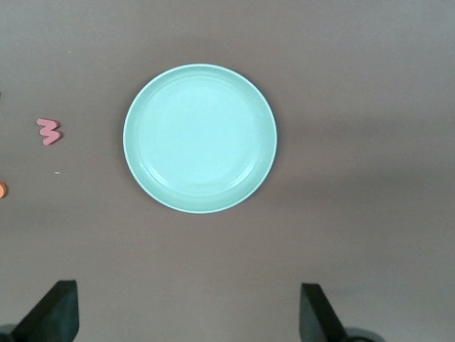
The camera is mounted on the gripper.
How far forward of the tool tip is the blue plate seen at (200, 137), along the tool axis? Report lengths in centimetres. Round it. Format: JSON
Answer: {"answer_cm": 35}
